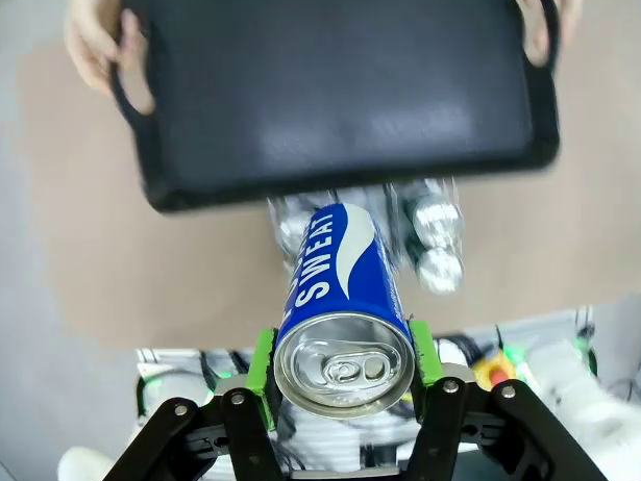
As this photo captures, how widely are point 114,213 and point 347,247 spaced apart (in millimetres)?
530

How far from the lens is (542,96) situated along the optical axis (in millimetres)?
298

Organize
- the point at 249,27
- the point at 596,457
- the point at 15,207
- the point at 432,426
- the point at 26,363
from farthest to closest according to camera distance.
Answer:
the point at 26,363
the point at 15,207
the point at 596,457
the point at 249,27
the point at 432,426

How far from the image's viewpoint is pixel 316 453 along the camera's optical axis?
0.819 m

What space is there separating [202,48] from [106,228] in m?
0.396

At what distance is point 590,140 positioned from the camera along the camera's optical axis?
0.472 meters

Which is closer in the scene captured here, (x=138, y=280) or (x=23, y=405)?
(x=138, y=280)

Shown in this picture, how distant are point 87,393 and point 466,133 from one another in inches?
94.40

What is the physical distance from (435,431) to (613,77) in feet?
2.149

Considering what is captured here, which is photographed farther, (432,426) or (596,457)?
(596,457)

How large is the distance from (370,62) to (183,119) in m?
0.181

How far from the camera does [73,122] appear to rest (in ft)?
1.741

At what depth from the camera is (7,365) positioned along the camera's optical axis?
1900 mm

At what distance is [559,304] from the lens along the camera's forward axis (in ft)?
1.768

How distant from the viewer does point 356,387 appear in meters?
0.124

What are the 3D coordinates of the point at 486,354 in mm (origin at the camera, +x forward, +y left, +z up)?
(715, -347, -238)

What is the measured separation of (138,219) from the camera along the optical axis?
0.563 m

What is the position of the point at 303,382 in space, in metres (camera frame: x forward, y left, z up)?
(0.125, 0.006, -0.049)

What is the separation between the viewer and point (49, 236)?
58.8 centimetres

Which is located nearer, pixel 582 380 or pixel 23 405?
pixel 582 380

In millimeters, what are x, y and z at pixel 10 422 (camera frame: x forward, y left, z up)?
(2074, 2543, -1501)

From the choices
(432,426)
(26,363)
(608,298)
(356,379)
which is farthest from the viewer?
(26,363)

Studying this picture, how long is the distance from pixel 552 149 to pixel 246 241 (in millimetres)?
425
